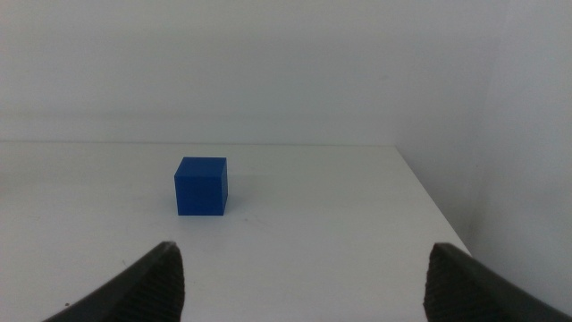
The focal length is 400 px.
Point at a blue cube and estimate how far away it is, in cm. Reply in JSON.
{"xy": [201, 183], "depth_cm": 44.5}
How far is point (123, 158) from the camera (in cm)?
60.1
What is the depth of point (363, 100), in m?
0.65
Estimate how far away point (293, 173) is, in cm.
57.8
